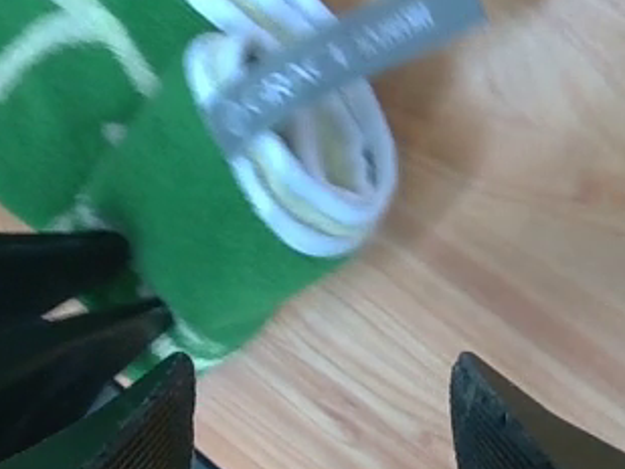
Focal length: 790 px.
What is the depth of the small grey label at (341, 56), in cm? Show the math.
True size ≈ 1.1 cm
Endpoints: (326, 27), (353, 79)
Size in pixels = √((353 − 326)² + (79 − 27)²) = 59 px
Distance = focal length × true size ÷ size in pixels = 790 × 1.1 ÷ 59 = 14.7 cm
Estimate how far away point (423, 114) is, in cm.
17.2
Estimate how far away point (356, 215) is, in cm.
15.5
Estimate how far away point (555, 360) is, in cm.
17.7
